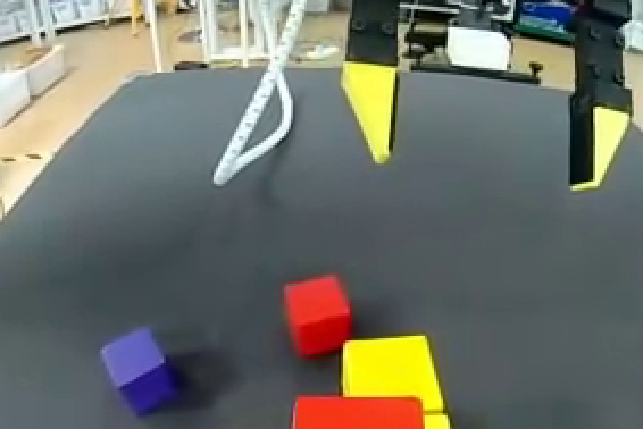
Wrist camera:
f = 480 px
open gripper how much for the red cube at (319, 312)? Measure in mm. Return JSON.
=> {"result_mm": 34}
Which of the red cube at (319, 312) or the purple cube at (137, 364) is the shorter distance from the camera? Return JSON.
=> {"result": "purple cube"}
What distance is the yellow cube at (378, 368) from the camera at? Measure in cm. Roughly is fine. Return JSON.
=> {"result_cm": 16}
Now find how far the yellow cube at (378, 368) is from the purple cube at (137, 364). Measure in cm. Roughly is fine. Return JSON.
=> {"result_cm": 14}
